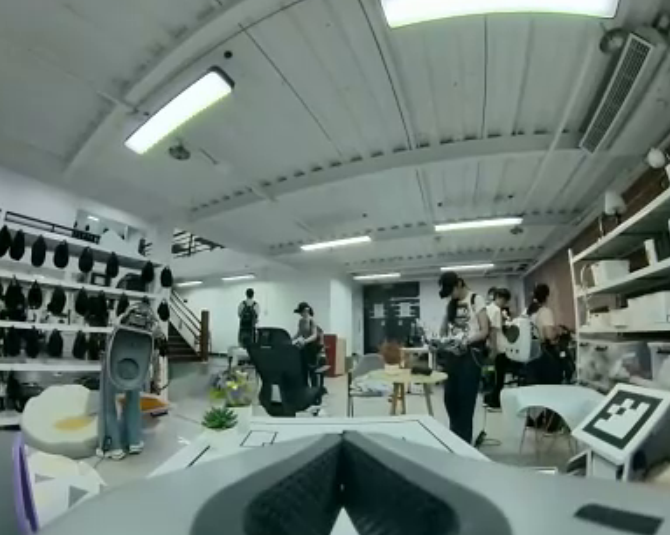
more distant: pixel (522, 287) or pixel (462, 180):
Pixel (522, 287)
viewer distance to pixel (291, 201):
378 cm
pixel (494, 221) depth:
325 cm
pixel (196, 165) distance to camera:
283 cm
